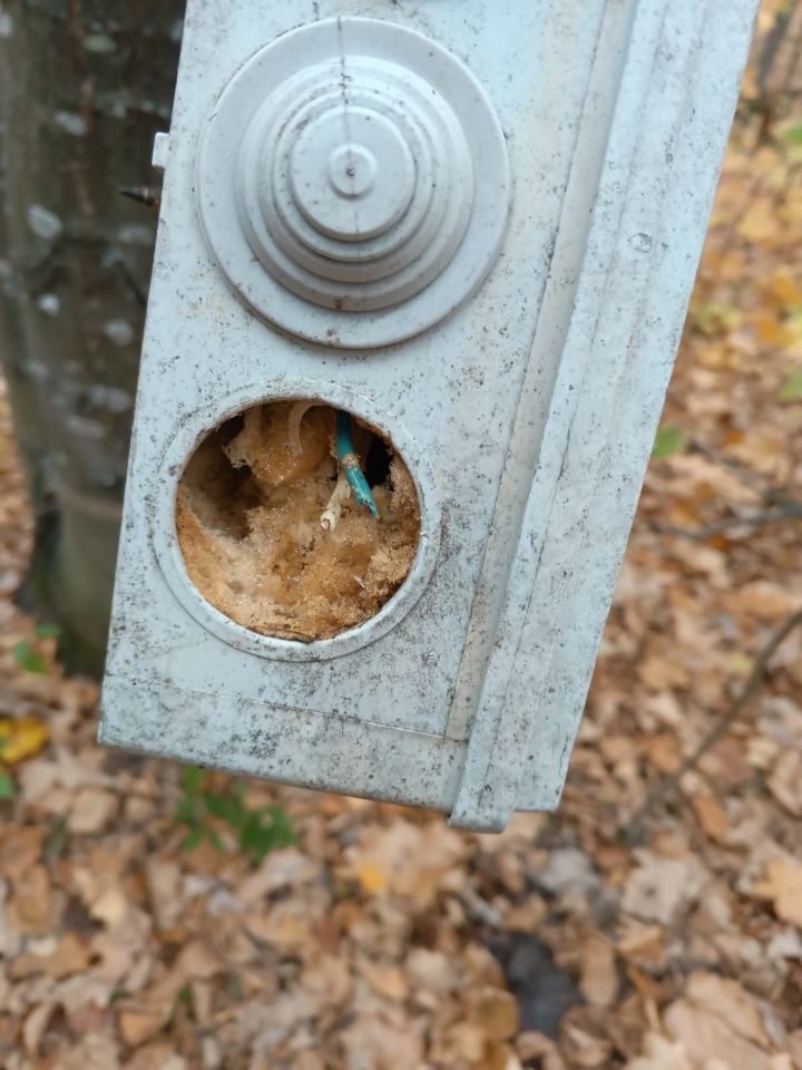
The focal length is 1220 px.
<question>What depth would a depth sensor at the camera report for the circular hole located at (296, 519)?</question>
<answer>23.4 centimetres.</answer>
<question>Tell me the distance from the viewpoint to the green insulated wire located at (352, 464).</question>
<answer>22.4 centimetres.</answer>
<question>Can you tell me which is farther away, the spot at pixel (114, 706) or the spot at pixel (772, 832)?</question>
<answer>The spot at pixel (772, 832).</answer>
<question>Less than 45 centimetres from the camera: is that where the spot at pixel (243, 35) is?</question>
<answer>Yes.</answer>
<question>How far back from the lens is the spot at pixel (118, 22)?</question>
<answer>25.8 centimetres.</answer>
<question>Please give distance of the circular hole located at (296, 519) from the spot at pixel (243, 35).</question>
<answer>8.6 centimetres.</answer>
<question>dist the spot at pixel (114, 706) to the green insulated wire located at (352, 464)?</question>
<answer>6.2 centimetres.</answer>
